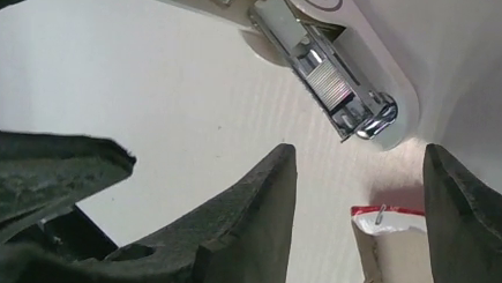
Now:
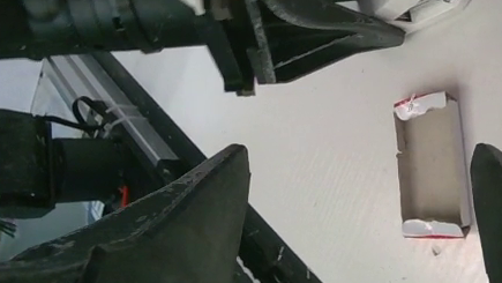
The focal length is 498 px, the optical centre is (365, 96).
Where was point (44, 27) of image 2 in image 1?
moved
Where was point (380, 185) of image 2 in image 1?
out of view
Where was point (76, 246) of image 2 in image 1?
on the gripper
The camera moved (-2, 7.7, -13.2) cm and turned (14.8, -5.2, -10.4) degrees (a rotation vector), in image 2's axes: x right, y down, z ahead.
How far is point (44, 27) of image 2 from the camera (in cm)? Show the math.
Match in image 1: it moved, so can't triangulate
Depth ≈ 21.0 cm
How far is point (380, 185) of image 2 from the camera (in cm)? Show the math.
Match in image 1: out of view, so can't triangulate
Depth ≈ 30.0 cm
